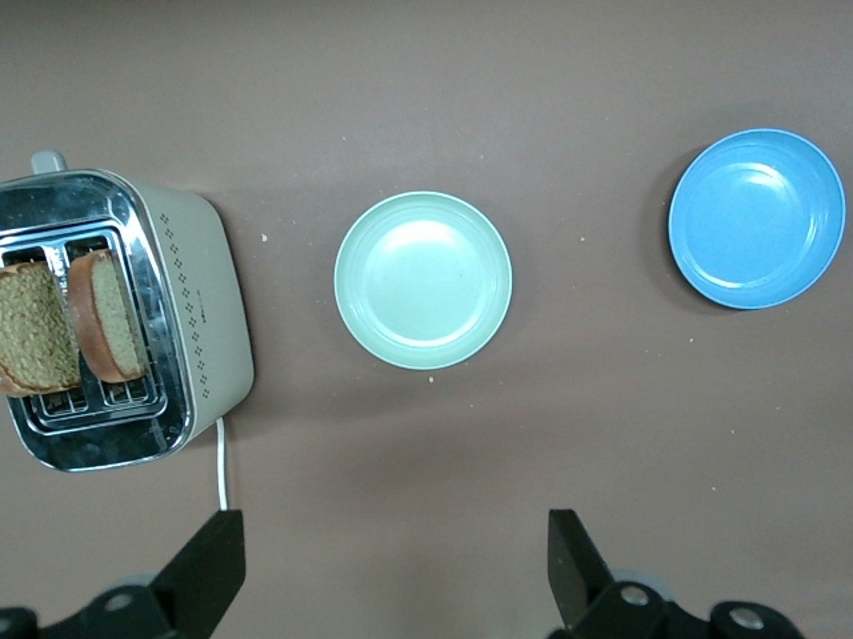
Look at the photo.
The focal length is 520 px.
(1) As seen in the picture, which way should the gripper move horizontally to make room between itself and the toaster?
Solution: Right
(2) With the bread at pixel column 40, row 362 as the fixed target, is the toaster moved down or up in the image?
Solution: Down
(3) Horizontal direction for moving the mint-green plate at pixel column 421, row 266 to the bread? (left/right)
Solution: Left
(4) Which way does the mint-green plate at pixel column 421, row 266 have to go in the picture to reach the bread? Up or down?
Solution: Down
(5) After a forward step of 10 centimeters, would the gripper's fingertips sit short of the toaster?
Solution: Yes
